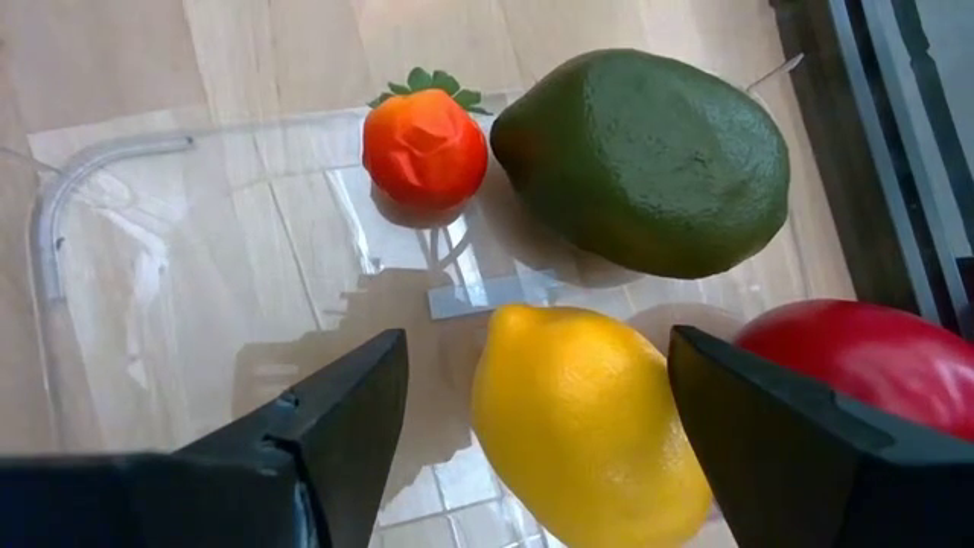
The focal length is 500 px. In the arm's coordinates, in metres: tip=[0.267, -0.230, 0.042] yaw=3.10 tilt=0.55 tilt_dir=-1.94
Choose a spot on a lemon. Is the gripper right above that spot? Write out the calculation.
Lemon: at (586, 419)
Going straight down, the gripper lands at: (531, 360)
Error right in the image ≈ 0.008 m
Error up in the image ≈ -0.012 m
Image right, in the arm's axes = (cos(yaw), sin(yaw)) = (cos(3.10), sin(3.10)) = (-0.999, 0.042)
Image up, in the arm's axes = (-sin(yaw), cos(yaw)) = (-0.042, -0.999)
Move = error right × image right + error up × image up = 0.008 × (-0.999, 0.042) + (-0.012) × (-0.042, -0.999) = (-0.007, 0.012) m
Goal = tip + move = (0.267, -0.230) + (-0.007, 0.012) = (0.260, -0.218) m
Length of the move = √((-0.007)² + 0.012²) = 0.014 m
Lined up (within 0.02 m)? 0.014 < 0.02, so yes
